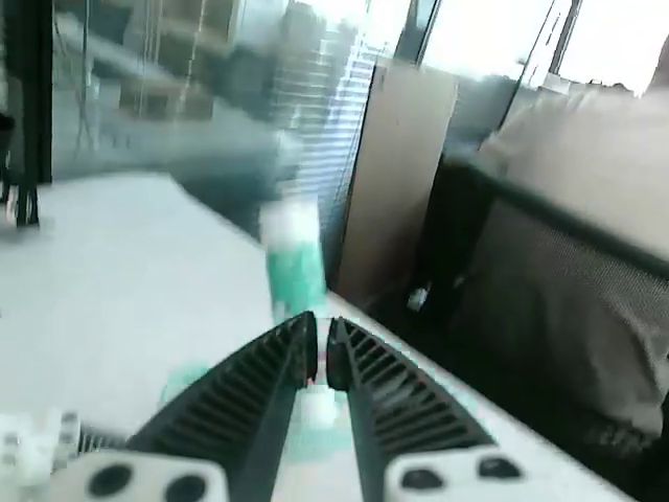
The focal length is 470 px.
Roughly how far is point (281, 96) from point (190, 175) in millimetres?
250

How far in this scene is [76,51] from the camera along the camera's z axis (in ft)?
2.123

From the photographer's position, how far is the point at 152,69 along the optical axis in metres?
0.742

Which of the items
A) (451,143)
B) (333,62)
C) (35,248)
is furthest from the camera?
(451,143)

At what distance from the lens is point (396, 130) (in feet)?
3.936

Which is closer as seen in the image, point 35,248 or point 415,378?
point 415,378

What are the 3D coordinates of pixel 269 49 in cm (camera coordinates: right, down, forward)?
(-14.6, -38.0, 89.2)

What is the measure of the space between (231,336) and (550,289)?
49.3 centimetres

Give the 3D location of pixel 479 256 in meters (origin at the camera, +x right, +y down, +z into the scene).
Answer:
(0.228, 0.009, 0.810)

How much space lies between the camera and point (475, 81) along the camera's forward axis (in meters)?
1.487

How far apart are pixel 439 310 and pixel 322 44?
0.592m

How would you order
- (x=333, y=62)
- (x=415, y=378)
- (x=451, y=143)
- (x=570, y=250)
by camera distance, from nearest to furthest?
(x=415, y=378), (x=570, y=250), (x=333, y=62), (x=451, y=143)

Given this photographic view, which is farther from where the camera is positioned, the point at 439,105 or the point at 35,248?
the point at 439,105

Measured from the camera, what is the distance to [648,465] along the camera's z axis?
0.678 m

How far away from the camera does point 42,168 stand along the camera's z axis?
627 millimetres

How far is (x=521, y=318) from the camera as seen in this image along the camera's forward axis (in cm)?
77.0

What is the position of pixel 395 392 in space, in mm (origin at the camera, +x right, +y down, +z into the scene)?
(11, 30, 101)

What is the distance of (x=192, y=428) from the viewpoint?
3.41 inches

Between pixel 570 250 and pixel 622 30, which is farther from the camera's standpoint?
pixel 622 30

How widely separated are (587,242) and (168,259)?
575 millimetres

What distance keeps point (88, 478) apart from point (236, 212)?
3.172ft

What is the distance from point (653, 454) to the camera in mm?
677

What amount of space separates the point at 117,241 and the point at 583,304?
647 millimetres
